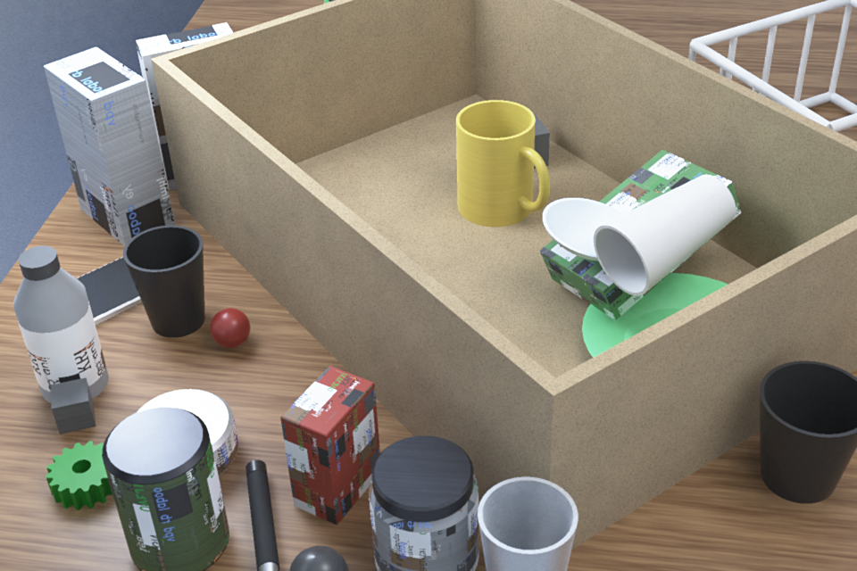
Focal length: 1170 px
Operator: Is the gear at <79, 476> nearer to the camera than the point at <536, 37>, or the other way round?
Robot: the gear at <79, 476>
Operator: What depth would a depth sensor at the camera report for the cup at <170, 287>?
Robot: 40.2 in
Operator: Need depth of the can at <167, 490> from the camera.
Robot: 31.1 in
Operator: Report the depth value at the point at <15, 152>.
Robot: 104.6 in
